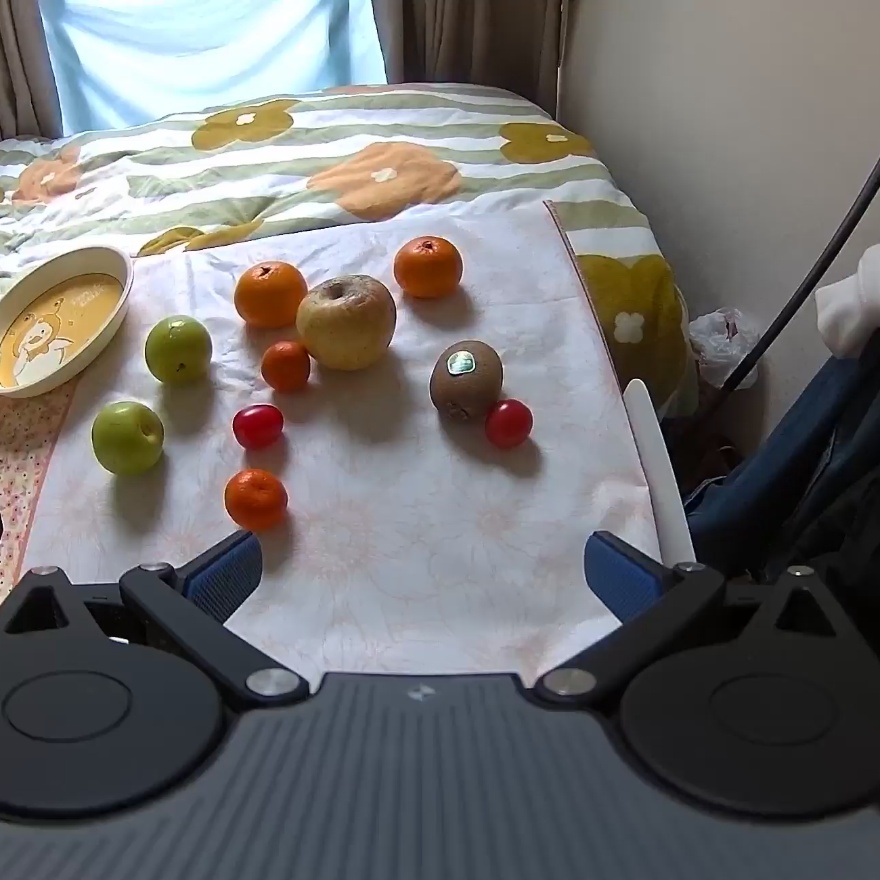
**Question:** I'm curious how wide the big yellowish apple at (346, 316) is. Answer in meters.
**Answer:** 0.070 m.

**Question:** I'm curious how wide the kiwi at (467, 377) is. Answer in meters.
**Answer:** 0.048 m.

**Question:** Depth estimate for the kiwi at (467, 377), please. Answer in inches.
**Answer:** 12.9 in.

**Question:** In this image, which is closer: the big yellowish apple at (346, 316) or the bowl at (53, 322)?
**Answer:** The big yellowish apple.

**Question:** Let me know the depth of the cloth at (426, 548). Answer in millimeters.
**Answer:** 296 mm.

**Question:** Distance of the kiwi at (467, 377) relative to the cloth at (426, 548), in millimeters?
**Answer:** 113 mm.

